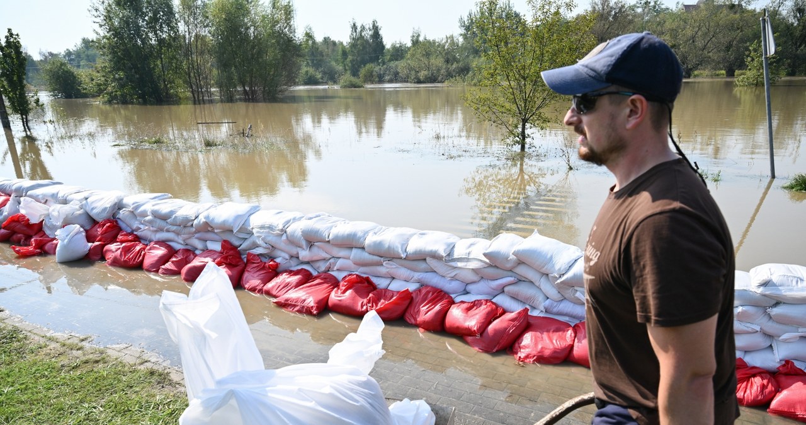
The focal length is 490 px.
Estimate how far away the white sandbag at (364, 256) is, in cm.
426.6
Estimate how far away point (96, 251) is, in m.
5.469
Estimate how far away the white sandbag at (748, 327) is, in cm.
297.1
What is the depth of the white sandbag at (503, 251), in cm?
366.0
